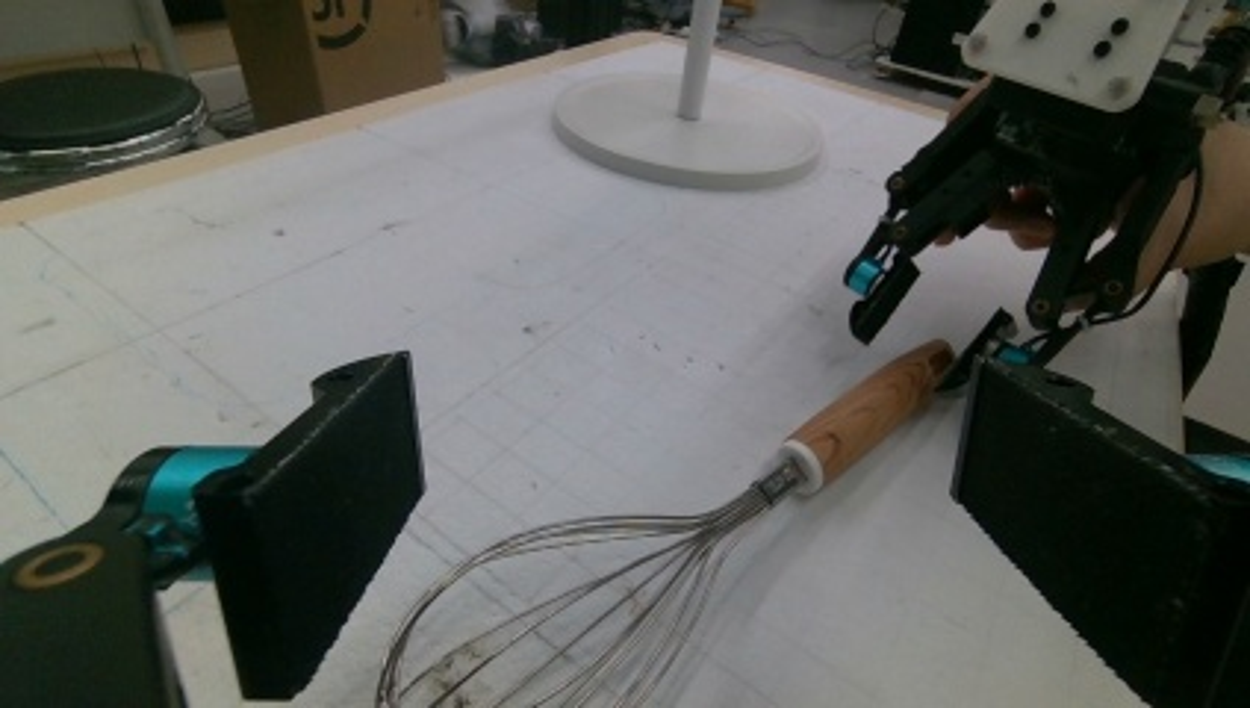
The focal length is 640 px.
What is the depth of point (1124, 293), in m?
0.220
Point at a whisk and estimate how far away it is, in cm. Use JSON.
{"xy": [585, 650], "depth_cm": 18.3}
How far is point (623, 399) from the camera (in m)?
0.264
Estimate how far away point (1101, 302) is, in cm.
22.7
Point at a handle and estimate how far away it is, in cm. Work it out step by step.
Location: (844, 432)
Opposite edges: (852, 391), (886, 431)
Size in the image = sqrt((886 - 852)^2 + (431 - 391)^2) = 52 px
Actual size: about 2.0 cm
Depth = focal length * actual size / size in the image = 640 * 2.0 / 52 = 24.6 cm
